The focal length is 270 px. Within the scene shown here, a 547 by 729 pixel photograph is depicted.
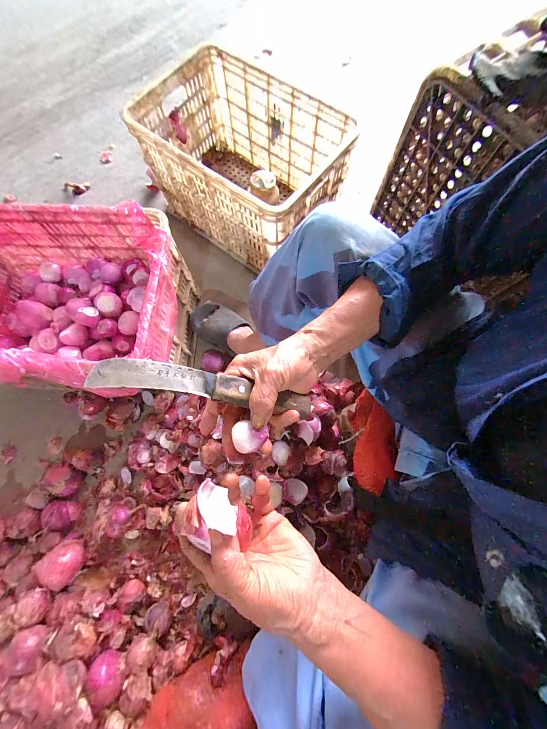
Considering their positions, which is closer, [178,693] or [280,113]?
[178,693]

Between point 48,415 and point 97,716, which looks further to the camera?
point 48,415

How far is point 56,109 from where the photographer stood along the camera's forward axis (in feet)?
3.503

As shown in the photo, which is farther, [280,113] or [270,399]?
[280,113]

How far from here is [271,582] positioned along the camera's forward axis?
22.3 cm

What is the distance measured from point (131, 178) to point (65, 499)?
3.563 ft

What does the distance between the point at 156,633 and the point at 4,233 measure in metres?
0.982

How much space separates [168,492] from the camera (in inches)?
26.42

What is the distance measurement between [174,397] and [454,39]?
2.899ft

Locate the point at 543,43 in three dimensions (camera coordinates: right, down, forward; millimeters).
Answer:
(397, -472, 403)

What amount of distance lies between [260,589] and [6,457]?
0.888 metres

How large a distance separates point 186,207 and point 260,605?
97.0cm

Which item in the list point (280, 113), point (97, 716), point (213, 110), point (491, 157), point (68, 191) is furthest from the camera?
point (68, 191)

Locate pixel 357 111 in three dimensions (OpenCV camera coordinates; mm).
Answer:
(188, -564, 613)

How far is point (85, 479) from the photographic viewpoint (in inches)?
27.57

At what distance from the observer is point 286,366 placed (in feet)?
0.928

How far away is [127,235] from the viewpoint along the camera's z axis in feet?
2.118

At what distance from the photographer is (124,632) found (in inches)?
23.47

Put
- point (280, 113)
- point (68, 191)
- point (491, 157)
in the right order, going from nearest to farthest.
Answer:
point (491, 157) → point (280, 113) → point (68, 191)

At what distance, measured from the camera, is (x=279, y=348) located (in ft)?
0.966

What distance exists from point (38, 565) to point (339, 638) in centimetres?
73.0

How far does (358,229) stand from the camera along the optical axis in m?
0.368

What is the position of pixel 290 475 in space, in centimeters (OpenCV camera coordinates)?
(3.6, 23.9, 59.0)
